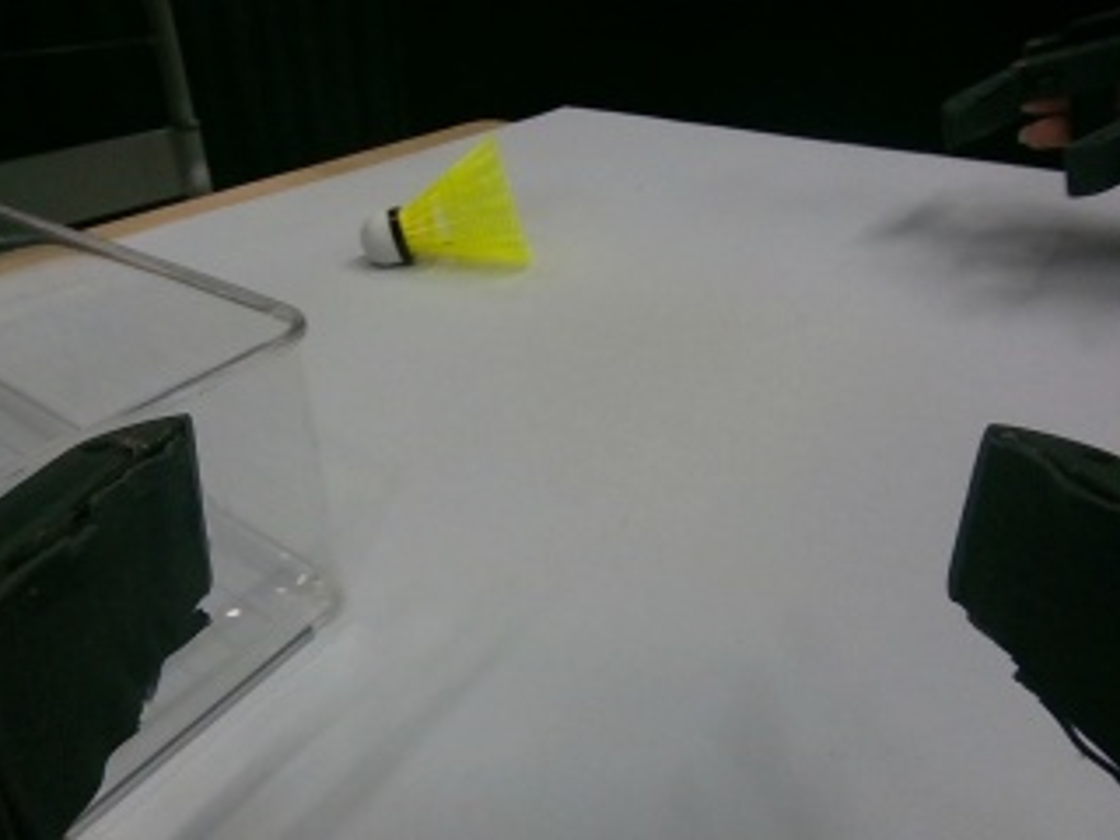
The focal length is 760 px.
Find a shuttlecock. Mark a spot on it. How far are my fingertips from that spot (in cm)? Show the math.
Where the fingertips would meet: pixel (572, 471), depth: about 11.4 cm
Shuttlecock: pixel (453, 225), depth: about 37.9 cm
Forward = object depth - fingertip depth = 37.9 - 11.4 = 26.5 cm
Right of the fingertips: about -3.7 cm
Down from the fingertips: about -10.5 cm
Distance = sqrt(forward^2 + right^2 + down^2) = sqrt(26.5^2 + (-3.7)^2 + (-10.5)^2) = 28.7 cm
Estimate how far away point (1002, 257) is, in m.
0.40
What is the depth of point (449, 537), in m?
0.22
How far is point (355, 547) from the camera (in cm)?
21.3
